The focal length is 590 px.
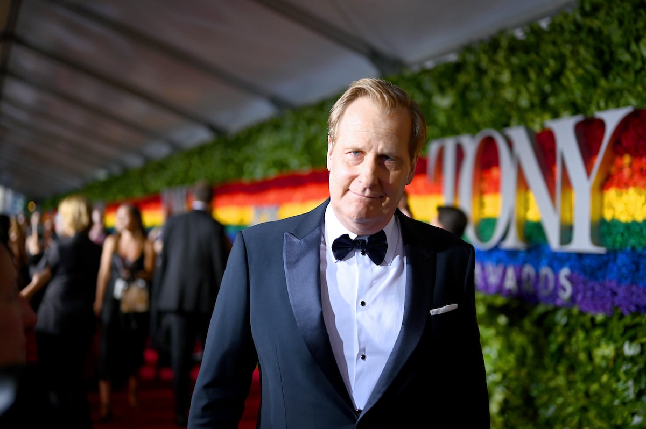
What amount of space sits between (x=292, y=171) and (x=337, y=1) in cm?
250

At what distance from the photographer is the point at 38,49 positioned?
8.52 meters

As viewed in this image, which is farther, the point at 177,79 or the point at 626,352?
the point at 177,79

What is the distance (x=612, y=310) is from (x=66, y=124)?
1266cm

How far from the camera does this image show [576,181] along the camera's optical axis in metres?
3.34

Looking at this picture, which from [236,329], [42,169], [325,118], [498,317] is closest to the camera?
[236,329]

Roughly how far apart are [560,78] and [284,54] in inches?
130

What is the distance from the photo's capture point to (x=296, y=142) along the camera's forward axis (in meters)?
6.84

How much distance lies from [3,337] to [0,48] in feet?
33.2

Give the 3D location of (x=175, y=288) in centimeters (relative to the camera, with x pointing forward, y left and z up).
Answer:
(457, 114, -58)

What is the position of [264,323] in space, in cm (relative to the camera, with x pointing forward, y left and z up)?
(147, 15, -27)

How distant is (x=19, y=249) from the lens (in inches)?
227

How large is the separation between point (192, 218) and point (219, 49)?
2534 mm

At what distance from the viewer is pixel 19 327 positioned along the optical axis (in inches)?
47.7

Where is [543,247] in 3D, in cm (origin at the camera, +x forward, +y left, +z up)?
(366, -137, -21)

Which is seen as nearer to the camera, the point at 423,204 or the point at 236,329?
the point at 236,329

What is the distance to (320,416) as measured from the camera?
4.58ft

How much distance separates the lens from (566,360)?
136 inches

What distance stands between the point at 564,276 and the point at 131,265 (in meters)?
3.50

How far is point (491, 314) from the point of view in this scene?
3975 mm

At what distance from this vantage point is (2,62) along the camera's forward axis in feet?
34.3

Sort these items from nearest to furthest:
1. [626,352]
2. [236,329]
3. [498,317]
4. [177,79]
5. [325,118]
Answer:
[236,329], [626,352], [498,317], [325,118], [177,79]

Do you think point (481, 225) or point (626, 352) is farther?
point (481, 225)
